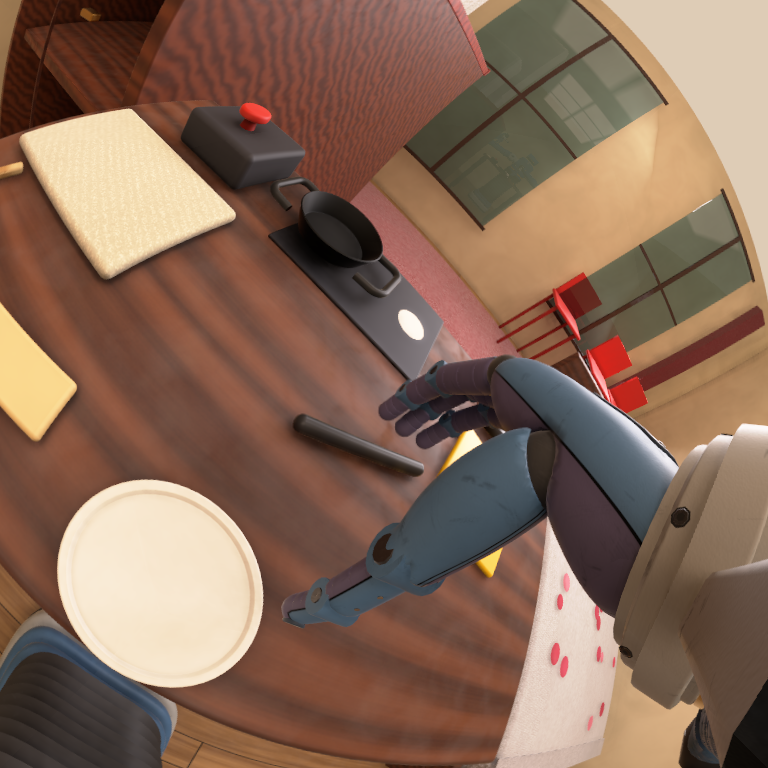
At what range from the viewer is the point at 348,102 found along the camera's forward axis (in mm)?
765

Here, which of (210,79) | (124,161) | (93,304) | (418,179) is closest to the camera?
(93,304)

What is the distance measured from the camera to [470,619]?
26.7cm

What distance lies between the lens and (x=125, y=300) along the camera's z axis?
18.2 centimetres

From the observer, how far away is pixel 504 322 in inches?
113.96

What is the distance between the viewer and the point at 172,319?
0.672 feet

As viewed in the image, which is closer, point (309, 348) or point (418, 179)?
point (309, 348)

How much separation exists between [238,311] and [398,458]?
180 mm

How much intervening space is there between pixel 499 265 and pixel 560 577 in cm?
244.7

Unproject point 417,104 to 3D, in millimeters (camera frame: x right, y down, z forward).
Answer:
(147, -1228, 1101)

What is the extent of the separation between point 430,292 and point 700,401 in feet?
9.875

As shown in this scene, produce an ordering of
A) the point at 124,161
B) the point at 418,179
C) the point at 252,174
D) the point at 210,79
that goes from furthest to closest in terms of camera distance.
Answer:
the point at 418,179 > the point at 210,79 > the point at 252,174 > the point at 124,161

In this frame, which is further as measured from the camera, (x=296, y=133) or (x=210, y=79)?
(x=296, y=133)

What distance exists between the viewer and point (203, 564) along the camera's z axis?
12.8cm

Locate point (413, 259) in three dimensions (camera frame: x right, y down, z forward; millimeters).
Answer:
(218, -918, 2339)

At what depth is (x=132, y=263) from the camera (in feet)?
0.611

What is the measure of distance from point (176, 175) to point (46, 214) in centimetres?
13.2

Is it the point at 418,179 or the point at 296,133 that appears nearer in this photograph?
the point at 296,133

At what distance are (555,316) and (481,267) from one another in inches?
31.21

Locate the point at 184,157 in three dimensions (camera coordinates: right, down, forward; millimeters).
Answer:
(-222, -253, 265)

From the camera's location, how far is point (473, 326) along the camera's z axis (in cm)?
252.7

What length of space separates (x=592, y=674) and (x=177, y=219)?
2295 mm

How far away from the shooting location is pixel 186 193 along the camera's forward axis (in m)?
0.235
